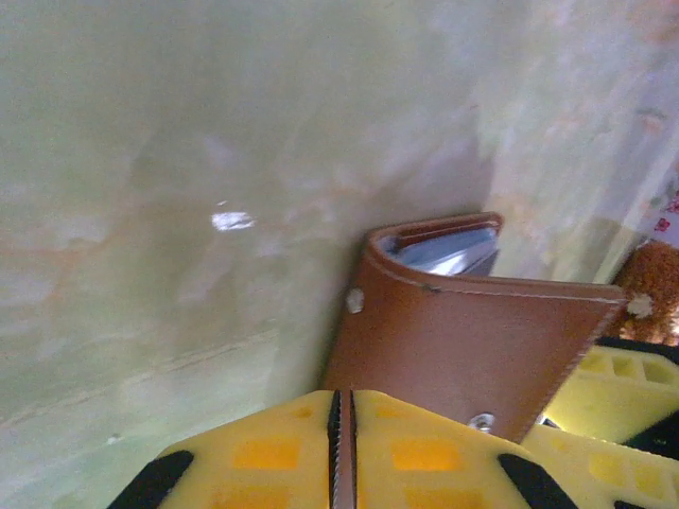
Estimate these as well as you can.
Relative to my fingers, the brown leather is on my right.
